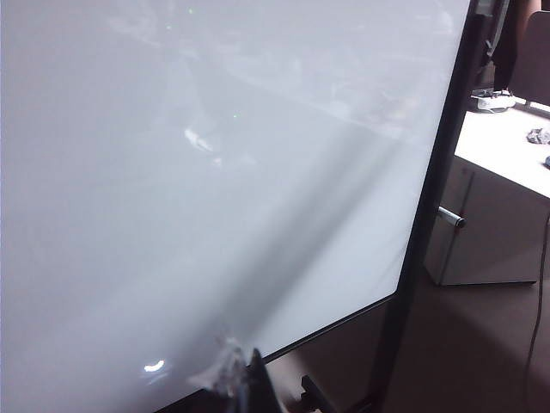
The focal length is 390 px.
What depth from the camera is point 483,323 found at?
1603 millimetres

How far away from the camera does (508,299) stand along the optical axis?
172.9cm

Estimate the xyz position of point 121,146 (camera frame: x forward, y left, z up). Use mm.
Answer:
(345, 142, 54)

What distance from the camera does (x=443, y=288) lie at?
5.849 feet

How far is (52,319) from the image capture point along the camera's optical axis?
0.385 m

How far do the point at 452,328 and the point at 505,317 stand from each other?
0.253 metres

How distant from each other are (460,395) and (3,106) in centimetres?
148.8

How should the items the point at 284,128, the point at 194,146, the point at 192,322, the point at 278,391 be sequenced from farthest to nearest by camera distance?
the point at 278,391 → the point at 192,322 → the point at 284,128 → the point at 194,146

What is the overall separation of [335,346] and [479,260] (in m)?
0.761

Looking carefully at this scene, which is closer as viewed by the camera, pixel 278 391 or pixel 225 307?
pixel 225 307

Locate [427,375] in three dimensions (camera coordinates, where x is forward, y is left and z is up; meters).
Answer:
(1.386, -0.513, -0.593)

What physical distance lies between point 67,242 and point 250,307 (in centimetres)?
25.7

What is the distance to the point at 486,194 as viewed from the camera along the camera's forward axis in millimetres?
1530

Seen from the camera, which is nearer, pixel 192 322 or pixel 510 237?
pixel 192 322

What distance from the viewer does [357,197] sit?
0.555m

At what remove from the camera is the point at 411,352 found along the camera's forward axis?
4.833 feet

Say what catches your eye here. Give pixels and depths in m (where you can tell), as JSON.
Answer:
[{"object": "grey cabinet", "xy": [490, 233], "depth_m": 1.632}, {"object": "whiteboard", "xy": [198, 172], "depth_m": 0.398}, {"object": "short knob", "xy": [451, 218]}]

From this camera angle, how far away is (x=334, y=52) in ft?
1.390
